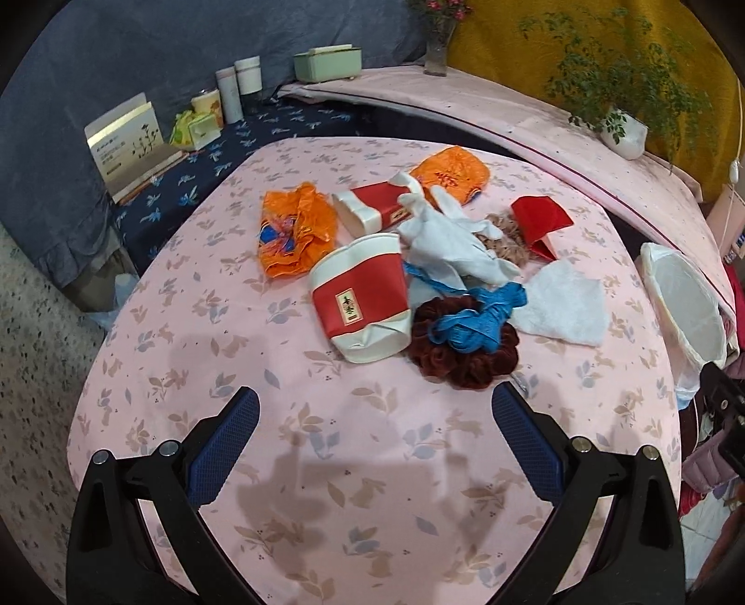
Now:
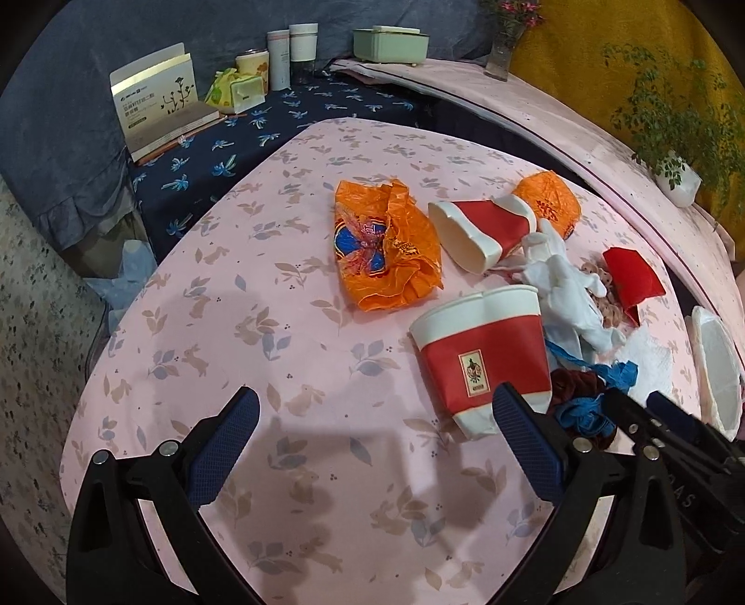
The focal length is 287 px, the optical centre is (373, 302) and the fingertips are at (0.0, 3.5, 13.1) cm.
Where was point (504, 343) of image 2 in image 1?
[368, 279]
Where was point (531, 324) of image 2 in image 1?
[390, 261]
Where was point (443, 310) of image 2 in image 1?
[321, 264]
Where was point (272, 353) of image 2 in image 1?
[215, 319]
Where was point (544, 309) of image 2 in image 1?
[411, 251]
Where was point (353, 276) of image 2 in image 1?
[269, 257]
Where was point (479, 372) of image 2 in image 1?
[352, 305]
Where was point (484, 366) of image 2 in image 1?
[356, 300]
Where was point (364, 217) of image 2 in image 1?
[285, 215]
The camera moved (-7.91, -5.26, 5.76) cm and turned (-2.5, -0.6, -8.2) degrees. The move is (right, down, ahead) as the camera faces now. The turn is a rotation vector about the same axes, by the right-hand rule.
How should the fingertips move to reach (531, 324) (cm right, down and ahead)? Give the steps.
Match in image 1: (390, 261)
Lens distortion: too large to triangulate
Depth ≈ 15.9 cm
Right of the camera ≈ 9.9 cm
Down from the camera ≈ 1.4 cm
Offset = (right, down, depth) - fingertips = (9.9, 1.4, 15.9) - (0.0, 3.5, 13.1) = (9.9, -2.1, 2.8) cm
Between the fingers? no
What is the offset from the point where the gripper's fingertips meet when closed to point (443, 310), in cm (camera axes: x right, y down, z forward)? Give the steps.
Match in image 1: (321, 264)
Lens distortion: small
Corrected for the turn = (321, 264) rotated by (2.5, 0.6, 8.2) degrees = (331, 244)
Disparity in x = 331 - 443 = -112 px
Pixels from centre = 331 - 373 = -42 px
Depth = (focal length × move right - pixels from centre × move ahead) / disparity = (287 × (-7.91) - (-42) × 5.76) / (-112) = (-2270.17 - (-241.92)) / (-112) = -2028.25 / (-112) = 18.1 cm
Right of the camera = (x - centre x) × depth / focal length = (443 - 373) × 18.1 / 287 = 4.4 cm
Down from the camera = (y - centre y) × depth / focal length = (310 - 302) × 18.1 / 287 = 0.5 cm
Offset = (right, down, depth) - fingertips = (4.4, 0.5, 18.1) - (0.0, 3.5, 13.1) = (4.4, -3.0, 5.0) cm
Between the fingers? no
